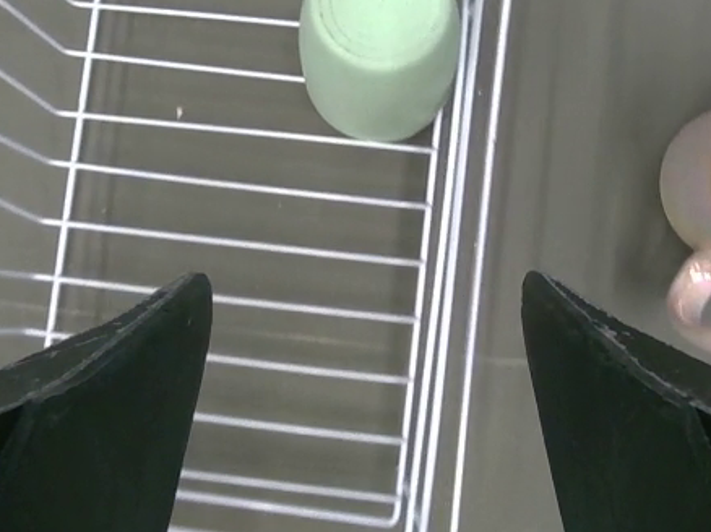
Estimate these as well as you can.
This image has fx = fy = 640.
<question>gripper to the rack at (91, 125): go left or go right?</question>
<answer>left</answer>
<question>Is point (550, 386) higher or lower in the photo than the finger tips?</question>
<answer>lower</answer>
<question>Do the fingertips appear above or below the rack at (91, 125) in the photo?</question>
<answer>below</answer>
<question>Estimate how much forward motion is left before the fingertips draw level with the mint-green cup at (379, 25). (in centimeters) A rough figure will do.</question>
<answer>about 12 cm</answer>
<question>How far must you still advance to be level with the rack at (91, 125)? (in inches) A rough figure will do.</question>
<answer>about 7 in</answer>
